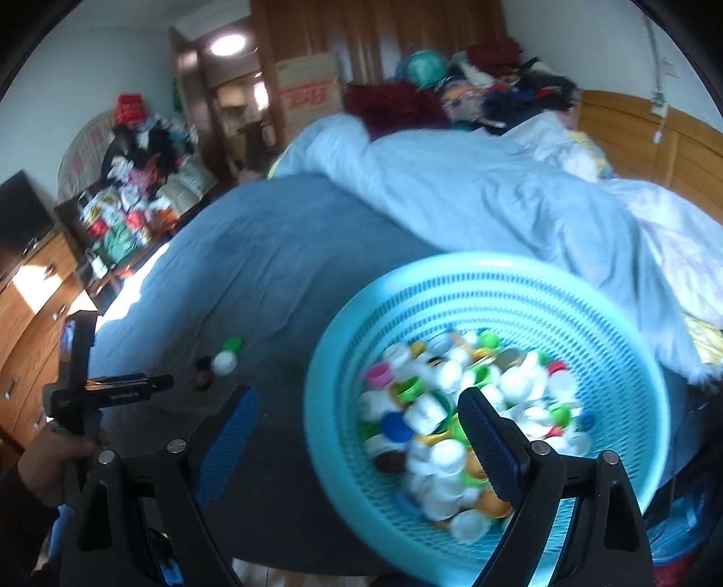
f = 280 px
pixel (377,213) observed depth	72 cm
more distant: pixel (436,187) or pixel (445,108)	Pixel (445,108)
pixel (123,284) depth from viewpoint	104 cm
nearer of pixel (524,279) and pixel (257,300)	Pixel (524,279)
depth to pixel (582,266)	35 cm
